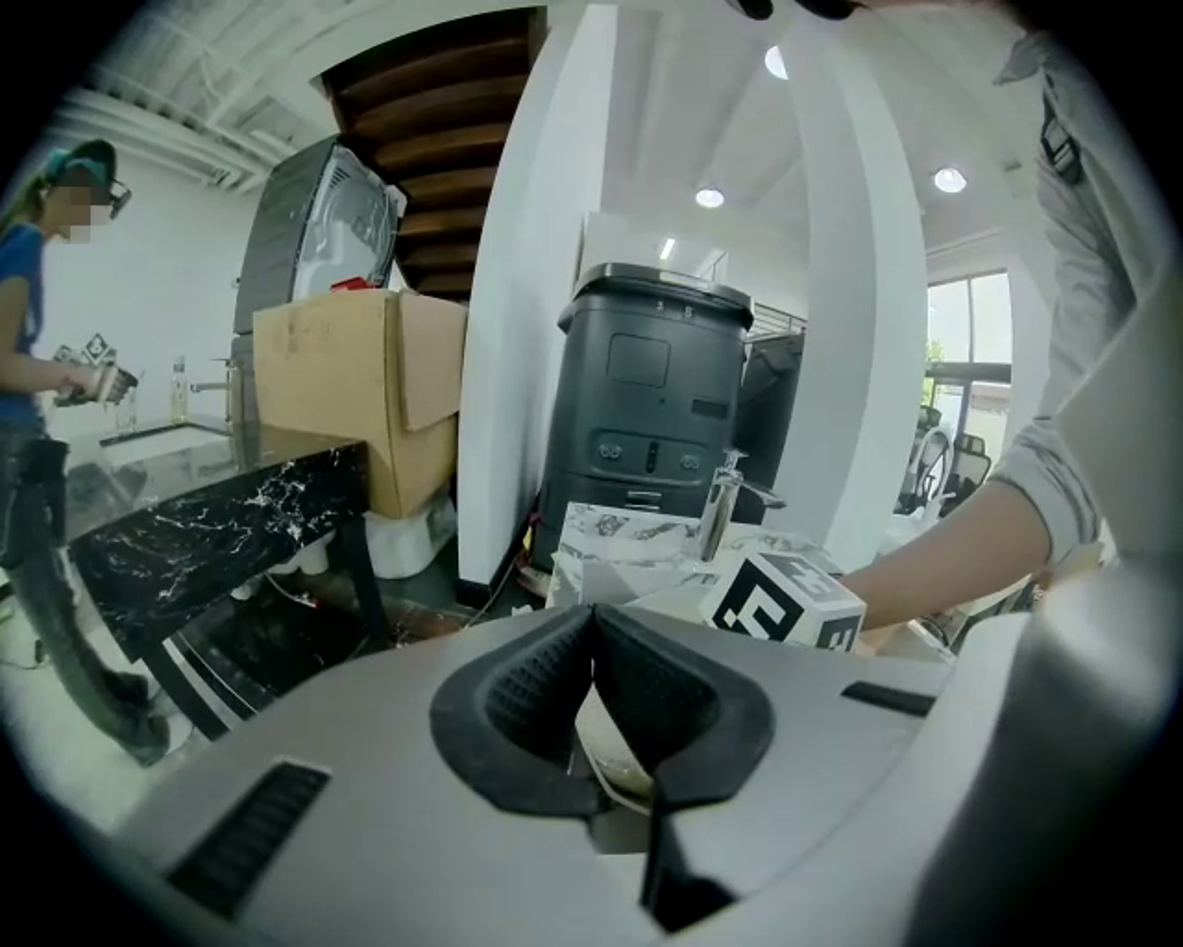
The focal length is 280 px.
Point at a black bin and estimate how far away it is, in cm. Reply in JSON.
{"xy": [655, 400], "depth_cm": 75.0}
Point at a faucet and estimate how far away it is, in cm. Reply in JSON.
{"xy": [716, 511], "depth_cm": 39.9}
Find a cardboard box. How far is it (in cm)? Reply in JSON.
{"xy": [352, 400], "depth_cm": 44.7}
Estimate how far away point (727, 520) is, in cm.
39.9
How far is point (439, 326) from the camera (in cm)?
51.9
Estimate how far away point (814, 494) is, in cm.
56.0
